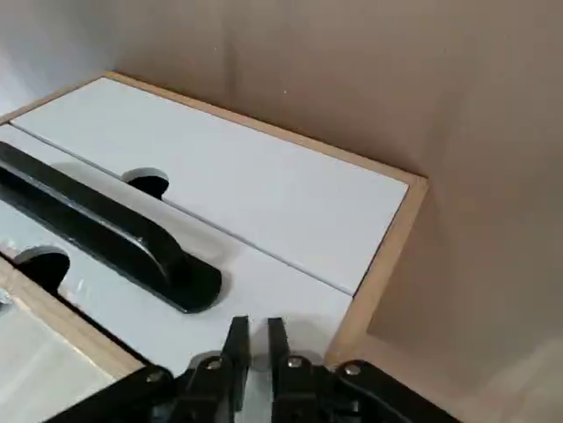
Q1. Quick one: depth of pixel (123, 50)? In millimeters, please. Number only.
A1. 327

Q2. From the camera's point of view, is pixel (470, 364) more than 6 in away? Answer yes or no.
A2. Yes

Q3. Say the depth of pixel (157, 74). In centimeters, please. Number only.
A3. 32.2

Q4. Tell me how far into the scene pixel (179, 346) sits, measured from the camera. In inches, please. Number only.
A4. 6.1

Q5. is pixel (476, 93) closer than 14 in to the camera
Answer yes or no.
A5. Yes

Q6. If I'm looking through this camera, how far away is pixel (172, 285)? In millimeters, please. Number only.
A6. 171

